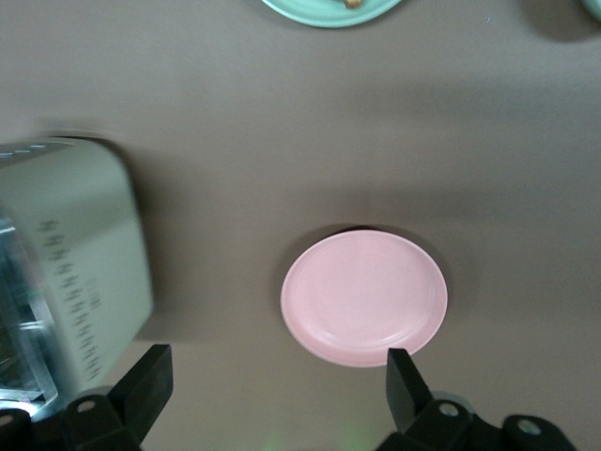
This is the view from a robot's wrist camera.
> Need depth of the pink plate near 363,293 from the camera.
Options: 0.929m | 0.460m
0.460m
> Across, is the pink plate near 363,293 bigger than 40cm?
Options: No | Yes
No
